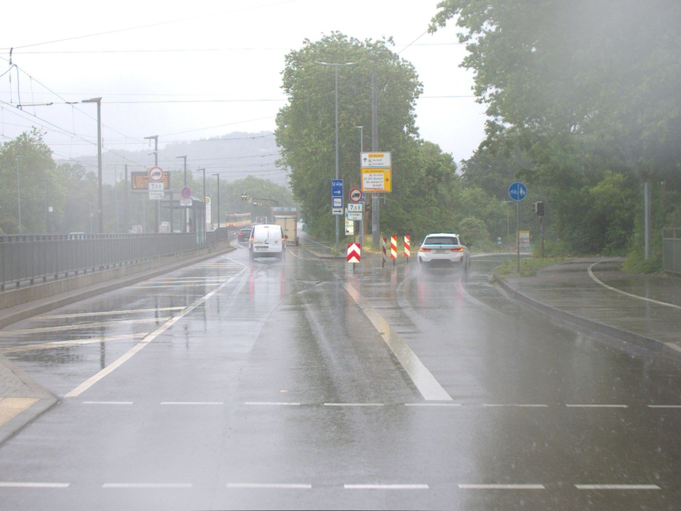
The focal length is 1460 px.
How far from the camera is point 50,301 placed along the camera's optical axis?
26657 mm

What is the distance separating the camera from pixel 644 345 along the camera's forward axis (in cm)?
1971

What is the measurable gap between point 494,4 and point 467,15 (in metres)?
0.93

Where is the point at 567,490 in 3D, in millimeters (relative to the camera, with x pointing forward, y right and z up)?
(8606, 1332, -1373)

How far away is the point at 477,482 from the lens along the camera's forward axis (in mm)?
8963

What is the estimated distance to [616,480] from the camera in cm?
913

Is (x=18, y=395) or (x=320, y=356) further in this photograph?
(x=320, y=356)

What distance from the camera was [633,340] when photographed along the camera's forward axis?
2006 cm

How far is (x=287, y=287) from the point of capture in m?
70.5

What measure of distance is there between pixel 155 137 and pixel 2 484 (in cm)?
4757

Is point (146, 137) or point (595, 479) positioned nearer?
point (595, 479)

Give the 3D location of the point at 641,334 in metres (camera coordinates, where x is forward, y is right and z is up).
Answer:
(19.91, 4.08, -1.07)

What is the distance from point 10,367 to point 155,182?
41471 mm

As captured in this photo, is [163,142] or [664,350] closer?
[664,350]

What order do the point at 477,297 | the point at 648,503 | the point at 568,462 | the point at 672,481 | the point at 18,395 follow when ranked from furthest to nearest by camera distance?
the point at 477,297
the point at 18,395
the point at 568,462
the point at 672,481
the point at 648,503

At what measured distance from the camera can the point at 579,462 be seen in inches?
381

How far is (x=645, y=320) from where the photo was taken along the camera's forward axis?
22.0m

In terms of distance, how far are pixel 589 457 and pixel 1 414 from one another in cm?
471

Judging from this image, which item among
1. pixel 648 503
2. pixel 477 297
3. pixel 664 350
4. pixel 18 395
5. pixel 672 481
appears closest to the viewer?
pixel 648 503

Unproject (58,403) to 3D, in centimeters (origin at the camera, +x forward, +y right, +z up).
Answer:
(1244, -241, -126)

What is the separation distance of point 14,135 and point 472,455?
4041 millimetres

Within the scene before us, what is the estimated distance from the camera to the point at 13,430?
422 inches

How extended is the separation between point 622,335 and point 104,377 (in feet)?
28.8
